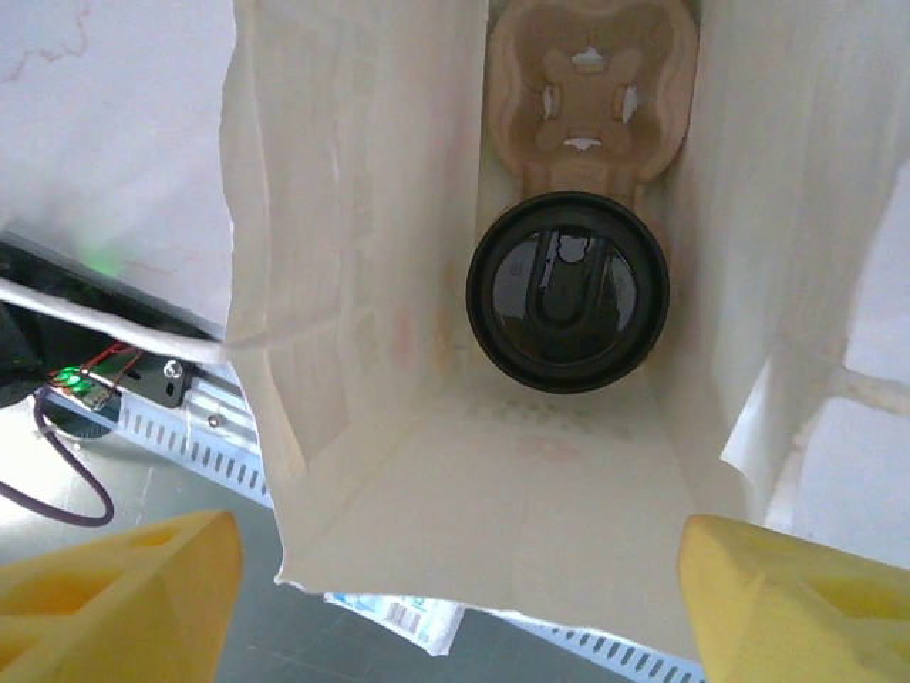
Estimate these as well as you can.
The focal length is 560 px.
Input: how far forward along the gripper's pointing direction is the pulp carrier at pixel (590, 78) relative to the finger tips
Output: 29.8 centimetres
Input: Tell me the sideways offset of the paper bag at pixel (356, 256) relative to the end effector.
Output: left: 3.4 centimetres
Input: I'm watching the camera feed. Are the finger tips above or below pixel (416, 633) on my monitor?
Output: above
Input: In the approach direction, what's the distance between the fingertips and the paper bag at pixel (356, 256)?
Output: 10.8 centimetres
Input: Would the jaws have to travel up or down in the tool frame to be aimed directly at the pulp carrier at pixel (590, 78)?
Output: up
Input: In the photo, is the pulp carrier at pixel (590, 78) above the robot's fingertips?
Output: yes
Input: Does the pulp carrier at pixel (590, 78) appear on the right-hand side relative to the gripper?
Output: yes
